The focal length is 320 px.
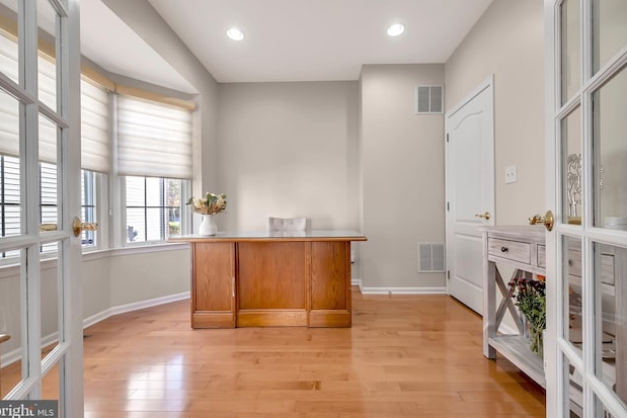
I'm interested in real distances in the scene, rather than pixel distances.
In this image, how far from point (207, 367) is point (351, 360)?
3.07 feet

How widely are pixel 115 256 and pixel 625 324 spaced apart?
3648 mm

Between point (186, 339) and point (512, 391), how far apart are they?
222 centimetres

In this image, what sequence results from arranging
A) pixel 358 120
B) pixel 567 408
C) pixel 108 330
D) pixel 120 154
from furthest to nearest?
pixel 358 120, pixel 120 154, pixel 108 330, pixel 567 408

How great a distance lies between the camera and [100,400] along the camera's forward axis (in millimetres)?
1710

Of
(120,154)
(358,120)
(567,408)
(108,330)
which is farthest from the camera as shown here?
(358,120)

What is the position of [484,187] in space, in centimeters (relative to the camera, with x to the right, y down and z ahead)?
(153, -19, 286)

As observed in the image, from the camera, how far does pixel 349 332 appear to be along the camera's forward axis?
2.62m

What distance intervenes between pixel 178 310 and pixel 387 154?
2.87m

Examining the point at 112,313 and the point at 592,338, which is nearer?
the point at 592,338

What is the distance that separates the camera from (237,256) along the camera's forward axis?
9.04 ft

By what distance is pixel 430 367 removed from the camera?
202 cm

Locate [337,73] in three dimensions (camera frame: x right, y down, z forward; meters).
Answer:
(0.31, -1.73, 4.06)

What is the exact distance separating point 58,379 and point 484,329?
2.27m

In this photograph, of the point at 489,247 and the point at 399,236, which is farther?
the point at 399,236

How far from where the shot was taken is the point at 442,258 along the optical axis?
377cm

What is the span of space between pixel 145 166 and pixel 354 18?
260cm

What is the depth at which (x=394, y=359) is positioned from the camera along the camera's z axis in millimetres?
2127

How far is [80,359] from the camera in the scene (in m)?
1.02

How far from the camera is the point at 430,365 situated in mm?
2044

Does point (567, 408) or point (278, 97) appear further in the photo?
point (278, 97)

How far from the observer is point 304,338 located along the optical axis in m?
2.50

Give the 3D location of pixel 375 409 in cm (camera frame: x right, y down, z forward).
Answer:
(31, 100, 160)
